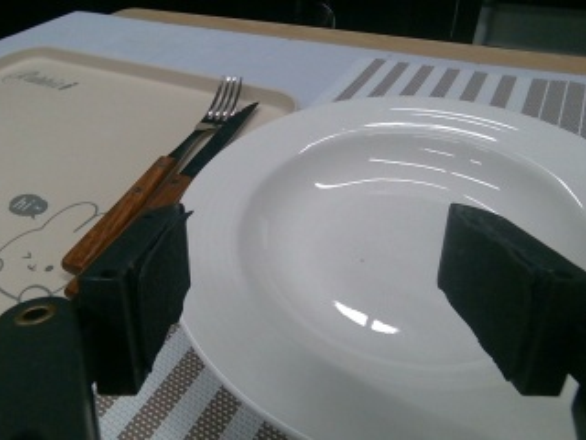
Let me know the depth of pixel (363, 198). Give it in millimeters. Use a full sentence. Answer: Seen from the camera, pixel (363, 198) lies at a depth of 220 millimeters.
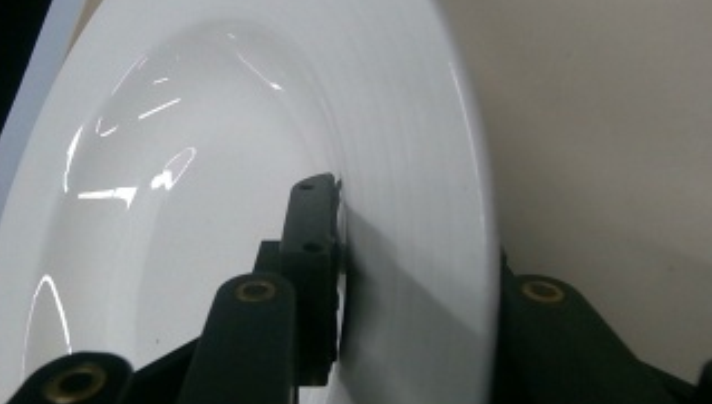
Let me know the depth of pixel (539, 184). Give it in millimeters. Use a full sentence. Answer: Seen from the camera, pixel (539, 184) lies at a depth of 96 millimeters.
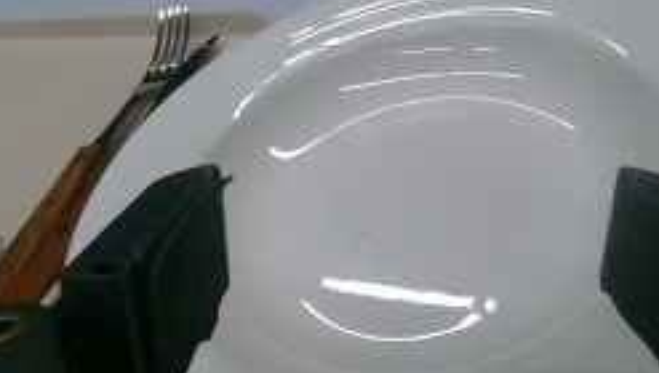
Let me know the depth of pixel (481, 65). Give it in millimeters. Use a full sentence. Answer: Seen from the camera, pixel (481, 65) lies at a depth of 214 millimeters.
